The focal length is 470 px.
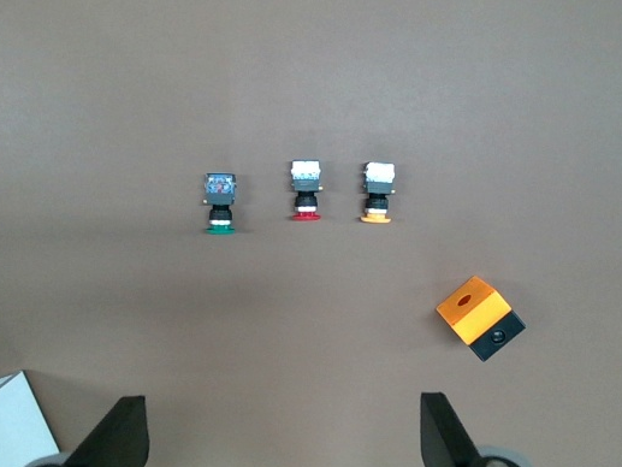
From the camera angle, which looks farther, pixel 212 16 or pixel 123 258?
pixel 123 258

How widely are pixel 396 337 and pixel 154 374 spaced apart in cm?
34.7

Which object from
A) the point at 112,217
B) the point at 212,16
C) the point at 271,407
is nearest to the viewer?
the point at 212,16

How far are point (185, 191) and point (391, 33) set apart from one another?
0.336m

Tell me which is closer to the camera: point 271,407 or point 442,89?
point 442,89

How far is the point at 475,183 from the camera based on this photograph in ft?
2.051

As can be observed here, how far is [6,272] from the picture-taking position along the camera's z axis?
2.066ft

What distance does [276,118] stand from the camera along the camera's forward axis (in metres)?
0.605

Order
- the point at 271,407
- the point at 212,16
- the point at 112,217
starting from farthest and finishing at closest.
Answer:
the point at 271,407, the point at 112,217, the point at 212,16

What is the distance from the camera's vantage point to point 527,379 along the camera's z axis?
67.5 centimetres

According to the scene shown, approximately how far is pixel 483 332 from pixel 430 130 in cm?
26.9

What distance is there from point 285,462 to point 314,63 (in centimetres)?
56.9

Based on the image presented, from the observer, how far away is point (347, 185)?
0.622 metres

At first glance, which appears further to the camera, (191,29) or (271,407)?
(271,407)

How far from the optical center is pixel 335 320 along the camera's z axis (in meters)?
0.654

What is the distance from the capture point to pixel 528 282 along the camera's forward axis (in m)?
0.650

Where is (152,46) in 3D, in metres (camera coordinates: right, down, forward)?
(-0.200, -0.236, 0.586)

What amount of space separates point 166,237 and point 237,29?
0.935 ft

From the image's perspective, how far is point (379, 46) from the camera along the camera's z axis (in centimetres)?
59.2

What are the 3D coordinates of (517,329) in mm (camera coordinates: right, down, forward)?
(260, 120, 581)

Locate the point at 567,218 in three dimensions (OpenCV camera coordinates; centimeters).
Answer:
(35.3, -2.1, 63.5)

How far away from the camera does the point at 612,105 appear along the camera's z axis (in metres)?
0.610

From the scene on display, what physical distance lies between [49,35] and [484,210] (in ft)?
1.988
